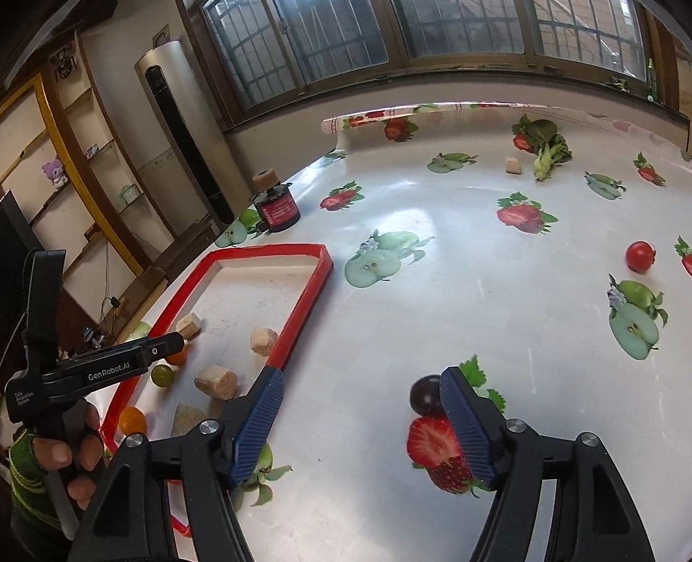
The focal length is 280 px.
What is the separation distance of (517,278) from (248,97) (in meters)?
2.25

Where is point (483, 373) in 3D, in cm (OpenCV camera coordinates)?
(9.5, 6.4, 17.1)

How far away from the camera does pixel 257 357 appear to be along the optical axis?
9.63 inches

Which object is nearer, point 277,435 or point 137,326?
point 277,435

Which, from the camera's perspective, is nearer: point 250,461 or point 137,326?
point 250,461

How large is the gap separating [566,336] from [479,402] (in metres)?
0.15

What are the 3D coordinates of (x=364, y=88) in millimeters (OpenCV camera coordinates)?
(81, -965, 1163)

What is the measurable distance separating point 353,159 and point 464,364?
0.48 metres

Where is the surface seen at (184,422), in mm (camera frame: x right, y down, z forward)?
(-137, 115, 184)

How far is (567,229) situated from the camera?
236mm

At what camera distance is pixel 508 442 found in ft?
0.20

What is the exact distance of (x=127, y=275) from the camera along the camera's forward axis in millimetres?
1624

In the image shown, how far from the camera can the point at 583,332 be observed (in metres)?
0.16

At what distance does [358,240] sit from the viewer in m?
0.33

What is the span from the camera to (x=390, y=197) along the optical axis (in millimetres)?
383

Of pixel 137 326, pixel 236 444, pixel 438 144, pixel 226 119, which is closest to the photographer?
pixel 236 444

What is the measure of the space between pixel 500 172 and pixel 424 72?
3.195ft

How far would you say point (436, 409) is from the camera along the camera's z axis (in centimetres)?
15.1

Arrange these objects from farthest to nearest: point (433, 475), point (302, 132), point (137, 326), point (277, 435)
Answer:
point (302, 132)
point (137, 326)
point (277, 435)
point (433, 475)

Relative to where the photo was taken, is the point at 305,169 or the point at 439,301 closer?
the point at 439,301

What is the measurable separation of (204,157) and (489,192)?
1.84 metres

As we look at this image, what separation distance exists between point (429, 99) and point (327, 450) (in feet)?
4.45

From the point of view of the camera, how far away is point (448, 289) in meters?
0.23
